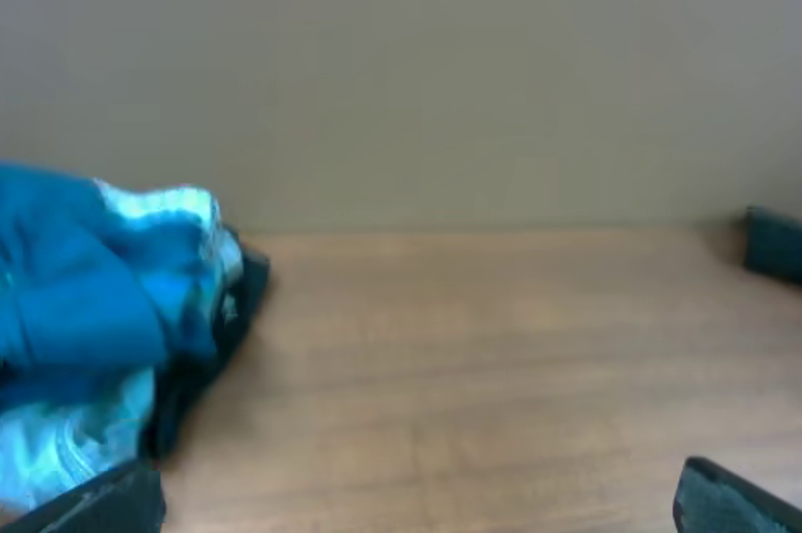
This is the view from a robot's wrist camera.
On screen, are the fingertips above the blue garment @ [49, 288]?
No.
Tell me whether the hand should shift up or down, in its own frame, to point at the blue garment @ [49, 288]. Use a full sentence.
For pointing at the blue garment @ [49, 288], the required vertical shift in gripper coordinates is down.
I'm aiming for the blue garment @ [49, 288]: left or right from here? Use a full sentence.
To reach the blue garment @ [49, 288], the hand has to go left.
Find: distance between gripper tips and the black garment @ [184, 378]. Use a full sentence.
The distance from the fingertips to the black garment @ [184, 378] is 0.346 metres.
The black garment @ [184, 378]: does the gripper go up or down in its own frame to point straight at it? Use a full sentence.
In the gripper's own frame, pointing straight at the black garment @ [184, 378] requires the gripper to move down.
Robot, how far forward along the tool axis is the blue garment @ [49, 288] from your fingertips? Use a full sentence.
Along the tool axis, the blue garment @ [49, 288] sits beyond the tool tip by 0.240 metres.
